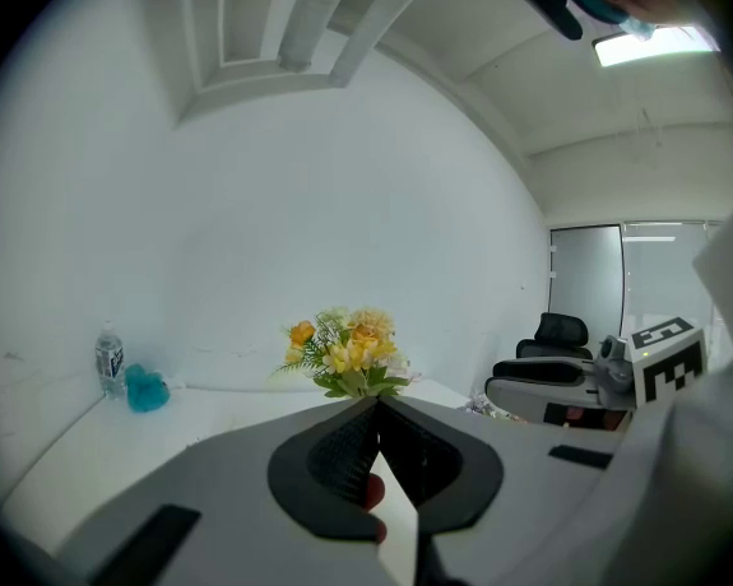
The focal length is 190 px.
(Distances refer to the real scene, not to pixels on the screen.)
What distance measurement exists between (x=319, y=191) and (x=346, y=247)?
215 mm

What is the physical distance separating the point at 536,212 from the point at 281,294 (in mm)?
2540

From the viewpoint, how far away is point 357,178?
66.5 centimetres

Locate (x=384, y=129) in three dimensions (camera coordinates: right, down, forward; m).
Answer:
(0.075, -0.731, 0.706)

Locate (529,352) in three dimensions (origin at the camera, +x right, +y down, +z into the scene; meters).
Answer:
(0.903, 0.328, 0.845)

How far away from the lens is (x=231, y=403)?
43.6 cm

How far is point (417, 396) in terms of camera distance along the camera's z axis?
677 millimetres

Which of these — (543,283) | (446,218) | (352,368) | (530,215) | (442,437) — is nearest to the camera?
(442,437)

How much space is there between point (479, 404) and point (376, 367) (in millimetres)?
430

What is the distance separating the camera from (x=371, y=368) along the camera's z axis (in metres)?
0.259

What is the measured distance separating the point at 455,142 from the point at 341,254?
1.047m

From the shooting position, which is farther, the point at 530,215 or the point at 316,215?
the point at 530,215

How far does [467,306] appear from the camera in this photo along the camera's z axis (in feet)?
3.273

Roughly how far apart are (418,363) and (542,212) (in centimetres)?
249.3

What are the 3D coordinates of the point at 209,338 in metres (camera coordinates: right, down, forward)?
(-0.464, 0.132, 0.474)

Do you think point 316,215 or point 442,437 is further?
point 316,215

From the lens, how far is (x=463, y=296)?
3.197 ft

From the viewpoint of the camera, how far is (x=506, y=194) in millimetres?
1240

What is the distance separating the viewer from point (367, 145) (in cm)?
67.5

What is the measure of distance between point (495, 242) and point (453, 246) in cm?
48.6

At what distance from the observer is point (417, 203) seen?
80.0 centimetres

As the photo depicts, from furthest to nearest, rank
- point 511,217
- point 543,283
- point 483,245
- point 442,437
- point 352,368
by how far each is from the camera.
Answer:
1. point 543,283
2. point 511,217
3. point 483,245
4. point 352,368
5. point 442,437

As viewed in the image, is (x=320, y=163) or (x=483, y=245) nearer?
(x=320, y=163)
